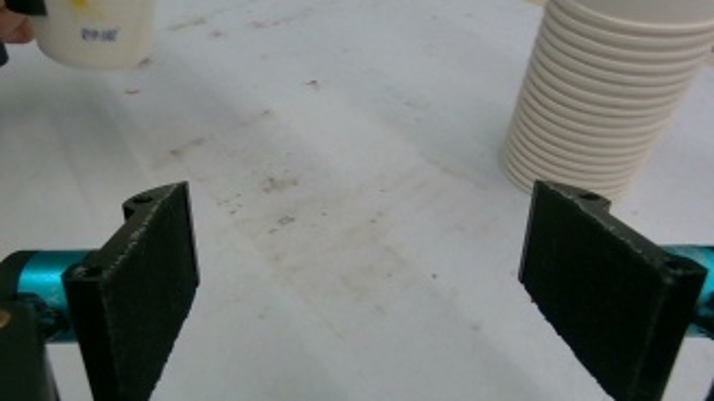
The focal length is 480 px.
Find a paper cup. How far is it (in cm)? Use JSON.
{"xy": [92, 29], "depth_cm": 20.6}
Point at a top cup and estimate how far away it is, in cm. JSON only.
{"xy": [656, 1], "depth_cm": 17.9}
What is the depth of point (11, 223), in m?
0.262
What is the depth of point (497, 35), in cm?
39.6
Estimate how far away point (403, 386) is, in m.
0.189
